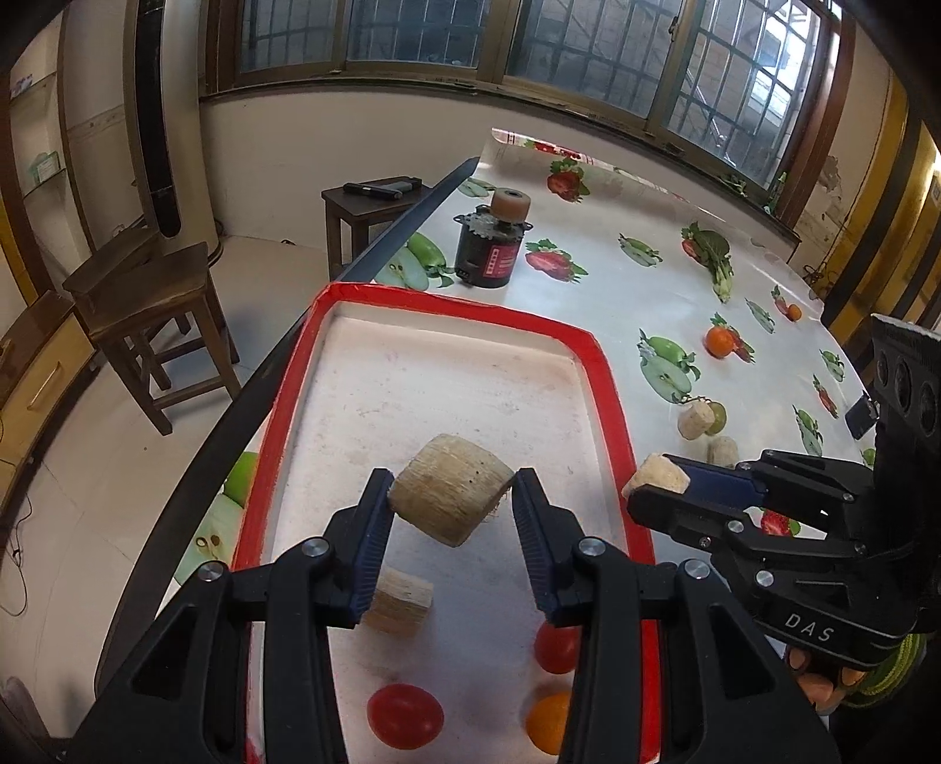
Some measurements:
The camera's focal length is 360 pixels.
Quick one: is the thick beige block at (452, 483) under 60 millimetres wide? Answer yes or no. Yes.
What's the spatial distance between the thick beige block at (452, 483) and the small orange at (720, 343) (mm)? 378 millimetres.
whats closer to the camera the thick beige block at (452, 483) or the small orange at (720, 343) The thick beige block.
